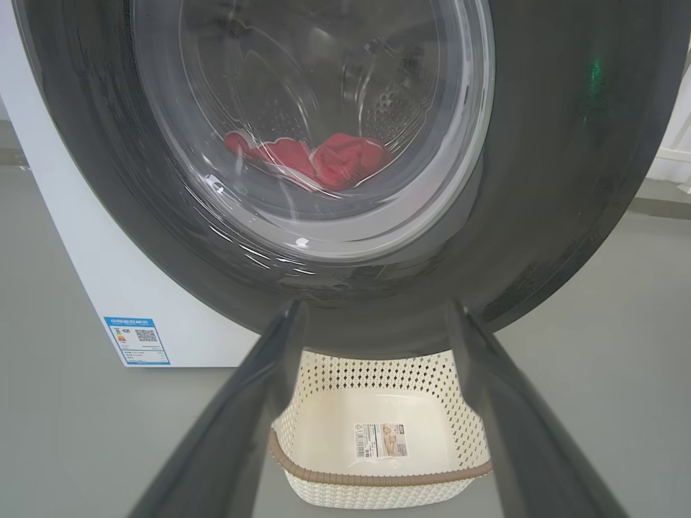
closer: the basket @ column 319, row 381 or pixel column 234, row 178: pixel column 234, row 178
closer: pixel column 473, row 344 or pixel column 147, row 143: pixel column 473, row 344
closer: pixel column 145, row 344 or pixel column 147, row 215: pixel column 147, row 215
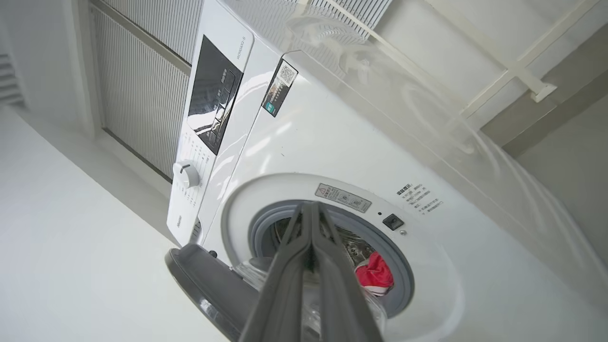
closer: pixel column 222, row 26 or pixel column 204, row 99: pixel column 222, row 26
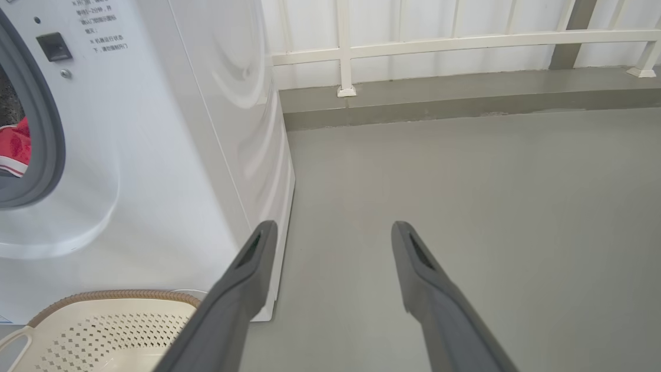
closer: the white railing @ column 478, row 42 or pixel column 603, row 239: pixel column 603, row 239
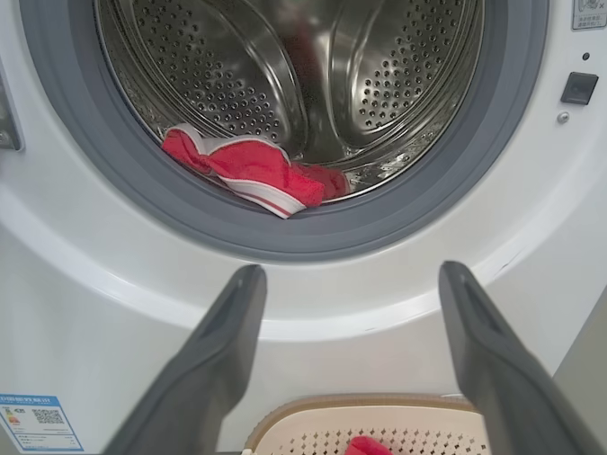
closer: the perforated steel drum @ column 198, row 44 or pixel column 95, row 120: pixel column 95, row 120
